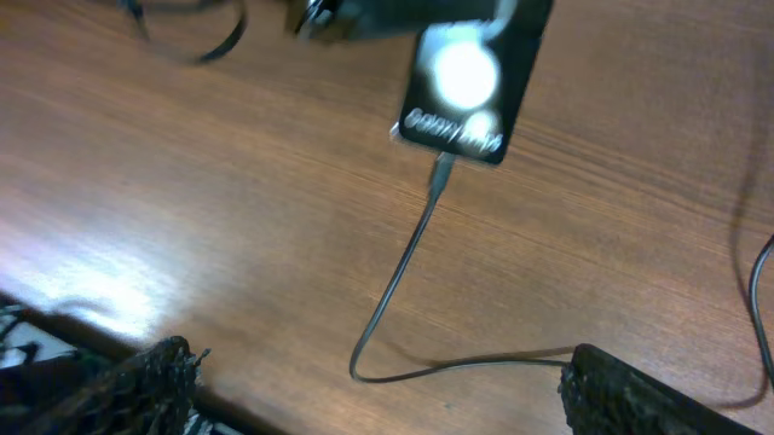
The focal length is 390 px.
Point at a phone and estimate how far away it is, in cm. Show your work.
Pixel: (474, 54)
Edges: (414, 50), (526, 85)
Apparent size = sqrt((526 - 414)^2 + (85 - 50)^2) = 117 px
True size ≈ 6.6 cm
Distance = focal length * true size / apparent size = 390 * 6.6 / 117 = 22.0 cm
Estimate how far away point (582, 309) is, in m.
0.339
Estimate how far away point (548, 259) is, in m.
0.350
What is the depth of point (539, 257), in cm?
35.2
